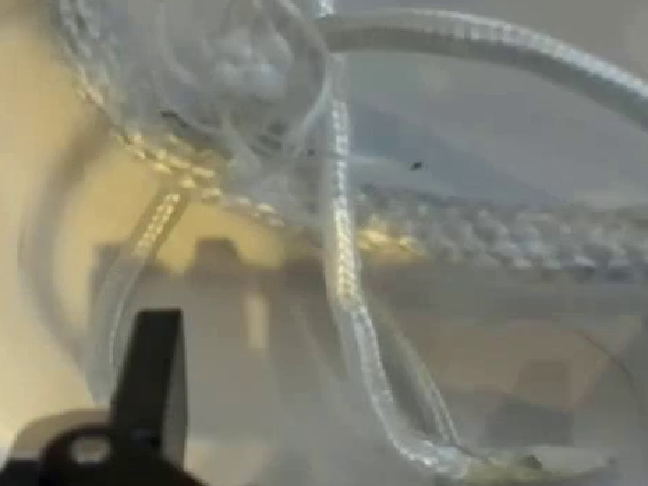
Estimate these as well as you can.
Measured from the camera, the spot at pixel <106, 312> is 222 mm away.
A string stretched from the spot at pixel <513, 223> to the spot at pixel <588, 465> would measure 57 mm.
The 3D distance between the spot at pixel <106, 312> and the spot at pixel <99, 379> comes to 16 mm.
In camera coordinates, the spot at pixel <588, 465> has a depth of 225 mm.
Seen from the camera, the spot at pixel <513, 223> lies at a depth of 212 mm.
